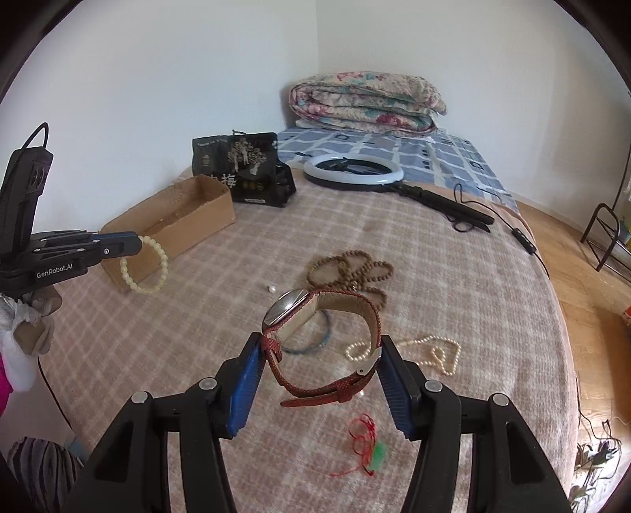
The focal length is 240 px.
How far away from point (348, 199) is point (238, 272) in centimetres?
26.7

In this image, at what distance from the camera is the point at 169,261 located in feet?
1.16

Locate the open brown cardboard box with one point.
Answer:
(174, 221)

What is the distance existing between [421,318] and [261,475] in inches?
9.37

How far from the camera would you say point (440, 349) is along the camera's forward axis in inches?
9.16

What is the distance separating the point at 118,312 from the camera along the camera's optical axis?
28.0 centimetres

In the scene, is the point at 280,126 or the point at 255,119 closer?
the point at 255,119

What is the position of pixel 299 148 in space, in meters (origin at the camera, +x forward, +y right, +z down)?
(0.799, -0.064, -0.451)

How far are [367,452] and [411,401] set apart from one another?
154 mm

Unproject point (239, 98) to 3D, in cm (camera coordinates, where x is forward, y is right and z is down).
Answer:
(74.7, -30.8, -69.0)

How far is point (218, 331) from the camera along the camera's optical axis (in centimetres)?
26.1

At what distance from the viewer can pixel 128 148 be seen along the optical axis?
17.01 inches

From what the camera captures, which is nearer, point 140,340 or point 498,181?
point 140,340

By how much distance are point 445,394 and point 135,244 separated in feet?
0.82

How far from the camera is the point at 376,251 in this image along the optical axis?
35.3cm

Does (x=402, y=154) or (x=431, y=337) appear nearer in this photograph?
(x=431, y=337)

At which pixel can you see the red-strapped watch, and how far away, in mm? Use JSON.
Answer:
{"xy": [312, 336], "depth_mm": 256}

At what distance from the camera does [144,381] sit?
210mm

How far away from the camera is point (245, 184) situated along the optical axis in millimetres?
448

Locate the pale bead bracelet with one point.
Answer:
(146, 264)
